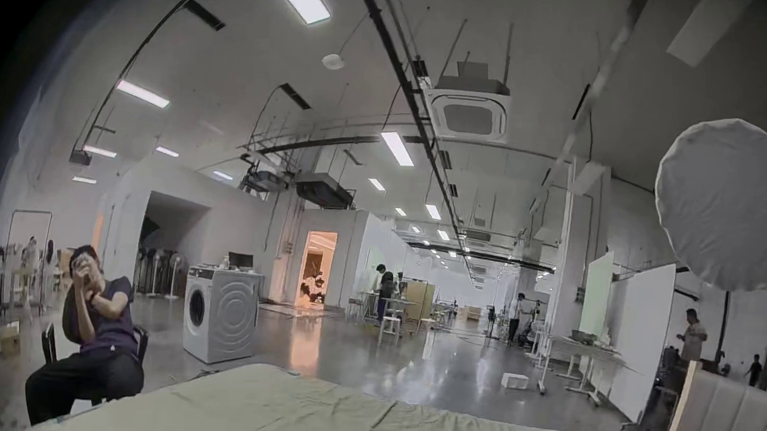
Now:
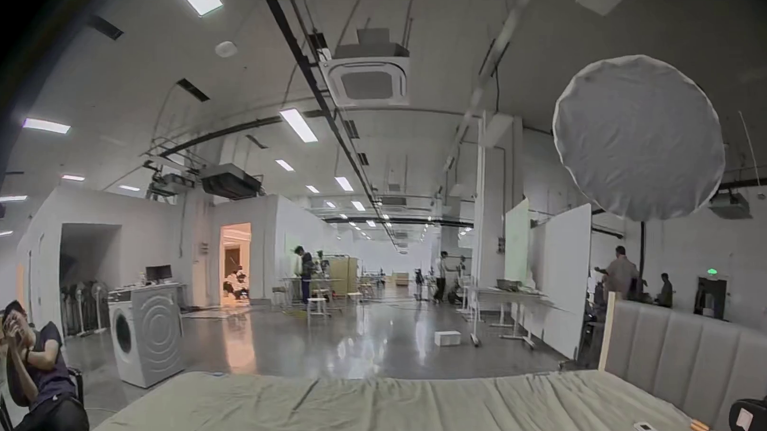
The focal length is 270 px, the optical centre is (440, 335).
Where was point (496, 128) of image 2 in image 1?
[587, 176]
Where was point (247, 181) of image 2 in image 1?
[339, 193]
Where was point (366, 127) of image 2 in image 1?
[460, 160]
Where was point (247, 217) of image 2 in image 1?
[334, 227]
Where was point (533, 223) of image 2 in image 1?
[615, 276]
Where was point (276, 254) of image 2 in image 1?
[357, 268]
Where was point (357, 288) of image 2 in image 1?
[430, 315]
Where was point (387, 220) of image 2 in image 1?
[468, 253]
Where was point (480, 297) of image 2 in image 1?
[553, 345]
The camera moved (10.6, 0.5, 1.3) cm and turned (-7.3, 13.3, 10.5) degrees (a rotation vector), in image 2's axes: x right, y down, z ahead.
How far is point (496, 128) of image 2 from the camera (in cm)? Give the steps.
Same point in image 1: (587, 176)
Lens distortion: too large to triangulate
Depth by eye ~ 348.3 cm
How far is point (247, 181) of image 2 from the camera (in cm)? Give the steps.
Same point in image 1: (339, 193)
Lens distortion: too large to triangulate
Depth by eye ~ 488.6 cm
